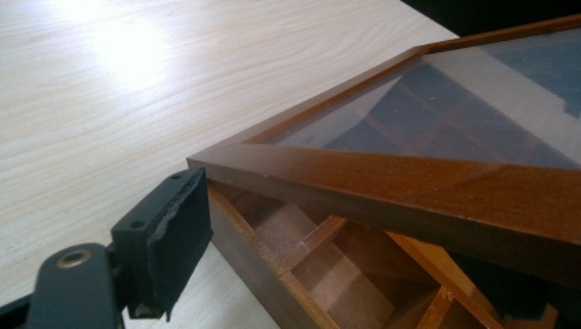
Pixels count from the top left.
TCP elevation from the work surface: 9.9 centimeters
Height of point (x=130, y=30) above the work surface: 0.0 centimeters
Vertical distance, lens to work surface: 18.9 centimeters
